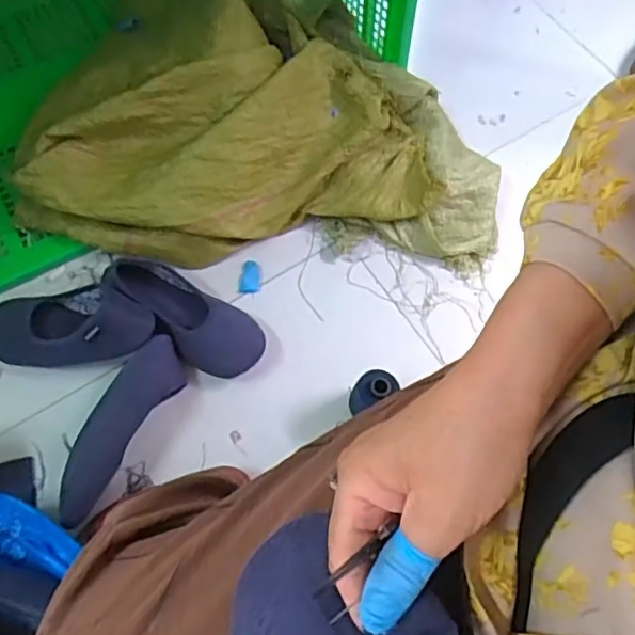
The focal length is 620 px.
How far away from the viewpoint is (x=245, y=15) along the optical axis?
2.997 feet

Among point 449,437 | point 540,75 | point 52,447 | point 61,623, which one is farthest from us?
point 540,75

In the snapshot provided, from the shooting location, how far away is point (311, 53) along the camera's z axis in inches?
36.59

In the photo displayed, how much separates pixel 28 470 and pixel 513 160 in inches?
34.24

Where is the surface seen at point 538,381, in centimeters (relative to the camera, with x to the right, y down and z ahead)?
(9.4, 2.7, 26.0)

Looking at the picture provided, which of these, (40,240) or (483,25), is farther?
(483,25)

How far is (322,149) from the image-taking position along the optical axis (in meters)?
0.964

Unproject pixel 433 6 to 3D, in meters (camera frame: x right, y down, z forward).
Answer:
(0.220, -0.587, 1.134)

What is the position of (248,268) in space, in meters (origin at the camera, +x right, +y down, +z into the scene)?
(-0.104, -0.075, 0.939)

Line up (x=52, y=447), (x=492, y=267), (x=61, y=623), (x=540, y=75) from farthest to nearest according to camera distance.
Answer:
(x=540, y=75)
(x=492, y=267)
(x=52, y=447)
(x=61, y=623)

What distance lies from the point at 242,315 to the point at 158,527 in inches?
19.91

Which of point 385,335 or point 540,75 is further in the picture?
point 540,75

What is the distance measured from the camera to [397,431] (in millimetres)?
268

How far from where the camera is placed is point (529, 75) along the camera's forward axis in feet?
3.783

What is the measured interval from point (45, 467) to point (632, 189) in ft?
2.572

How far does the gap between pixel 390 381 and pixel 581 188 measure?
1.577 feet

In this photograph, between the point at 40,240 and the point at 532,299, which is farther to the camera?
the point at 40,240

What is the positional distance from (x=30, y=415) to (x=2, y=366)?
8.5cm

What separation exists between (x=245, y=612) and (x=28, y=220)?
79.1 cm

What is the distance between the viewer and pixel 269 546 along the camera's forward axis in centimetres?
29.9

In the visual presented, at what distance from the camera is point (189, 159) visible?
86.6cm

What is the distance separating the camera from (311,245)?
95.8 centimetres

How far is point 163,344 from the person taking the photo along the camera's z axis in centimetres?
86.7
